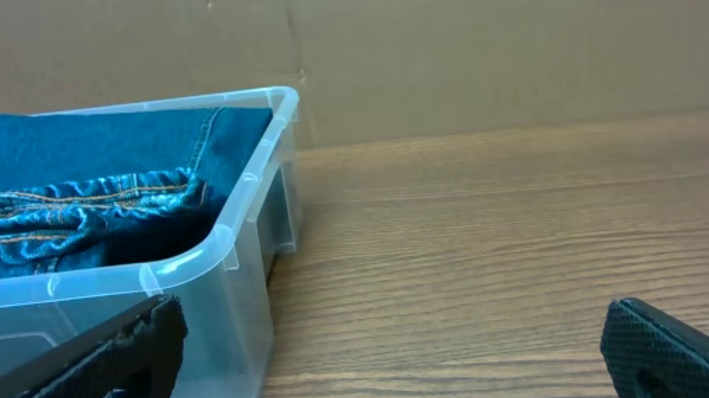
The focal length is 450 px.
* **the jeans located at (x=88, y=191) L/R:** left
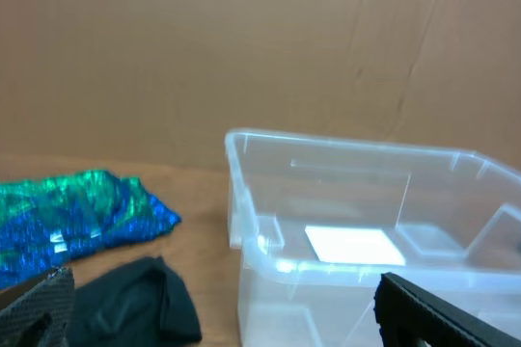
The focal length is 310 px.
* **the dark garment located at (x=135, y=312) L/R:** left
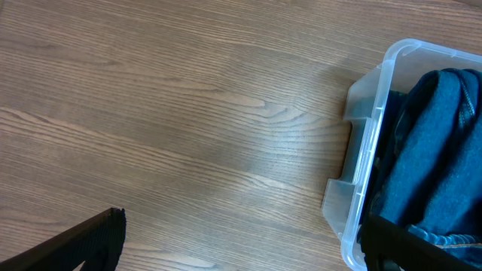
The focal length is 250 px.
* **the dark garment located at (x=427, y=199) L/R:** right
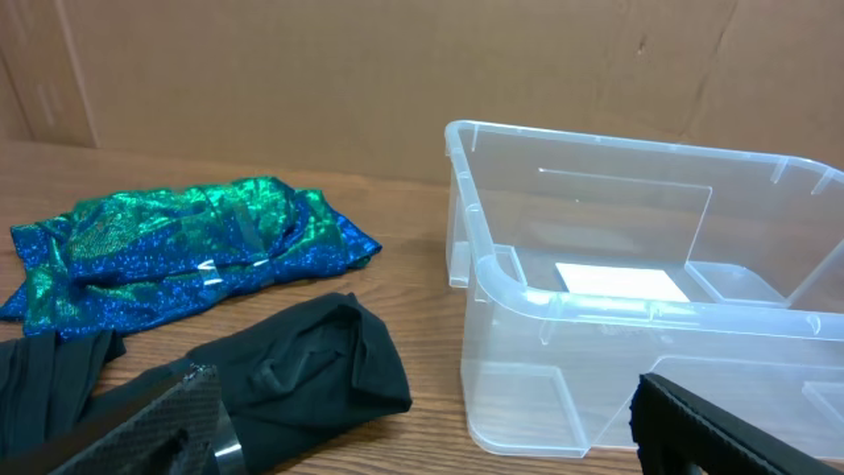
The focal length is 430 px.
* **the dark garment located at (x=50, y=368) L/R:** left
